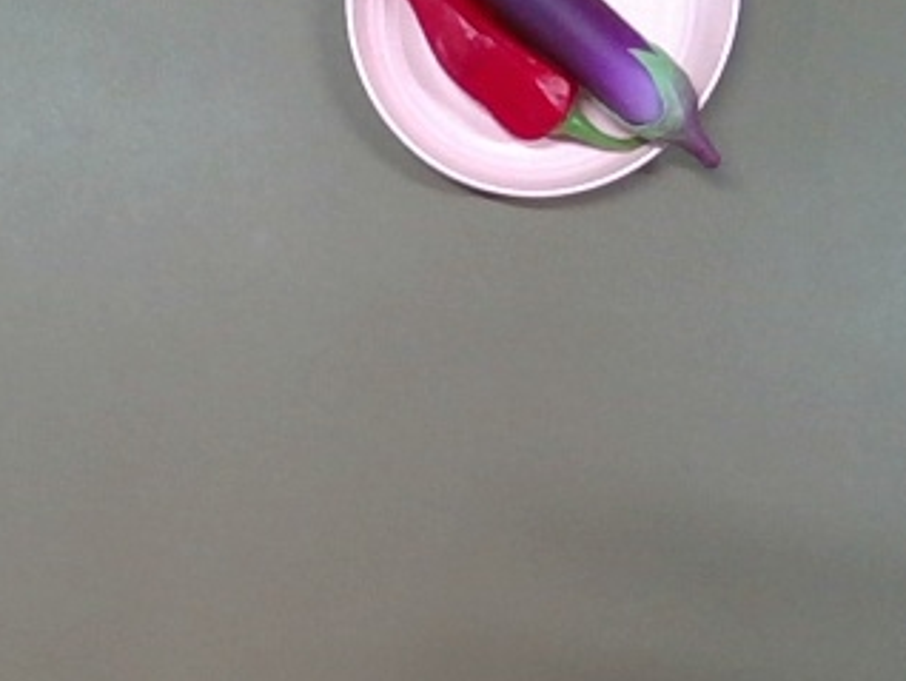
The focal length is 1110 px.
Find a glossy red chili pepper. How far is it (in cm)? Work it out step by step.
Pixel: (534, 101)
Endpoints: (460, 87), (511, 33)
Apparent size = sqrt((511 - 460)^2 + (87 - 33)^2) = 74 px
Physical size: about 3.6 cm
Distance from the camera = focal length * physical size / apparent size = 1110 * 3.6 / 74 = 54.0 cm
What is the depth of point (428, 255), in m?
0.607
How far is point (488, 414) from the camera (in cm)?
61.8
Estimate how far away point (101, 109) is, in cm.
60.4
